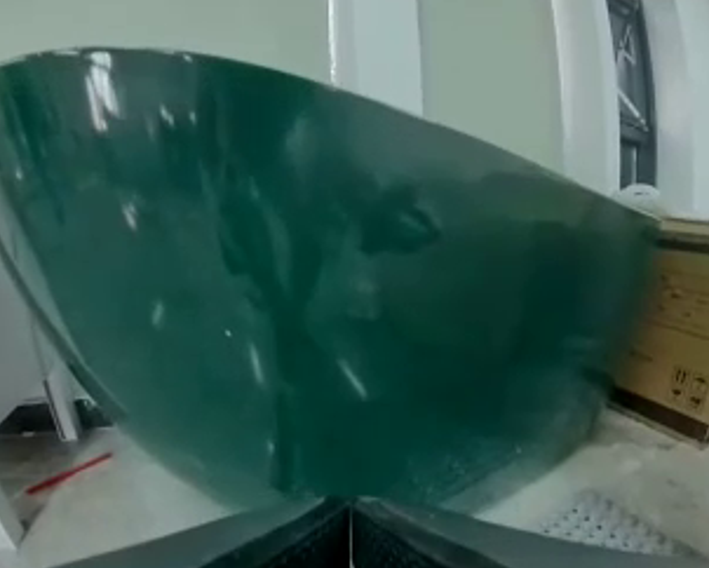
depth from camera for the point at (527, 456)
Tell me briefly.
The point at (527, 456) has a depth from the camera of 0.538 metres.
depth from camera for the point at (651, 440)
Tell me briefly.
The point at (651, 440) has a depth from the camera of 0.688 metres.
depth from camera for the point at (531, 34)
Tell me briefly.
The point at (531, 34) has a depth from the camera of 1.277 metres.
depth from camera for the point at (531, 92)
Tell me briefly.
The point at (531, 92) has a depth from the camera of 1.313 metres.
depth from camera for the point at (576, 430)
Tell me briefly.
The point at (576, 430) has a depth from the camera of 0.632 metres.
